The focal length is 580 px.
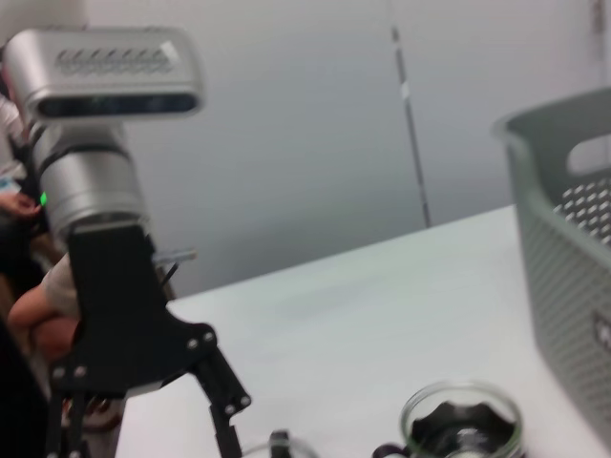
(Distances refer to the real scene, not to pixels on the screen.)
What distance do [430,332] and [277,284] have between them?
21.8cm

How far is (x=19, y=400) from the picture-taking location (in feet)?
2.057

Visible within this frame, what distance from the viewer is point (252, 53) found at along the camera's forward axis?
0.722m

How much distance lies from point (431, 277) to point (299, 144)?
10.66 inches

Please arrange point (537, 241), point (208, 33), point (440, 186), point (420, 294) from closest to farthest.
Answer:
point (537, 241) → point (420, 294) → point (208, 33) → point (440, 186)

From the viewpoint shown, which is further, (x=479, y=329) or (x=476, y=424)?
(x=479, y=329)

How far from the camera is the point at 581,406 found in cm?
39.2

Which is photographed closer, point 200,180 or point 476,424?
point 476,424

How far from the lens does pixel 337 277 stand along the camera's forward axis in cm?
66.7

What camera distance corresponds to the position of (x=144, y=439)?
0.498 meters

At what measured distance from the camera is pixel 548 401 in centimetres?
42.3

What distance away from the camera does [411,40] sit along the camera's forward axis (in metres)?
0.729

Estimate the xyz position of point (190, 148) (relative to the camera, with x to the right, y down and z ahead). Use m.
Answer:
(-0.161, -0.111, 0.771)

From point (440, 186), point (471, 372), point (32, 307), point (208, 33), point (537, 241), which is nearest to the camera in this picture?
point (537, 241)

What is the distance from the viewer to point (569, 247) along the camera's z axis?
13.34 inches

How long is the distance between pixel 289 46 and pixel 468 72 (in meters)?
0.232

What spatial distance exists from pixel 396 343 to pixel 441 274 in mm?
121

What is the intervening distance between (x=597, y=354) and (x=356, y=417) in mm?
189

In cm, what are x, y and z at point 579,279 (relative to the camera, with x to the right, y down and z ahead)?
(15.6, 2.7, 33.9)

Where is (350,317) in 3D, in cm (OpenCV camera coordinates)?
(4.0, 8.7, 58.5)

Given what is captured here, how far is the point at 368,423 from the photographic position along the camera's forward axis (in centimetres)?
44.8

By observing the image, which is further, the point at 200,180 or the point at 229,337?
the point at 200,180

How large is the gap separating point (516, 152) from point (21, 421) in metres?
0.579
